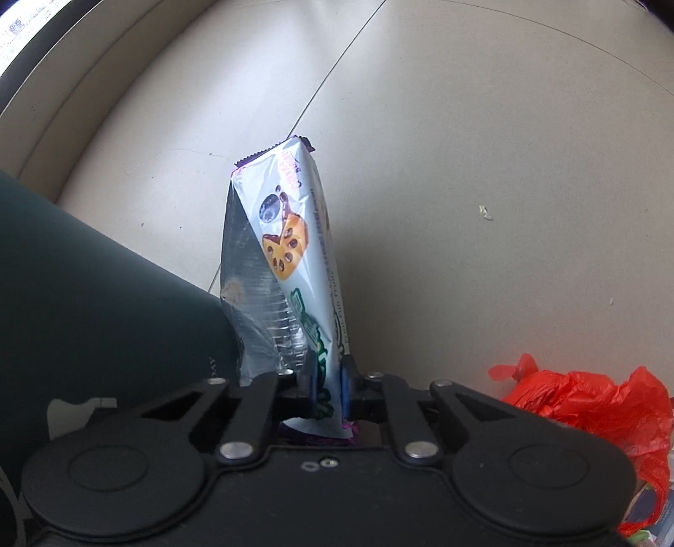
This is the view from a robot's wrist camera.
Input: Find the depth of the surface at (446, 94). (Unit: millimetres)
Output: 215 mm
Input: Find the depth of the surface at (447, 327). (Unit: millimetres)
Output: 179 mm
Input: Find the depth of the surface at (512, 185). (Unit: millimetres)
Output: 187 mm
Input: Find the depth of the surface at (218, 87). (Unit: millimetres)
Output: 280 mm
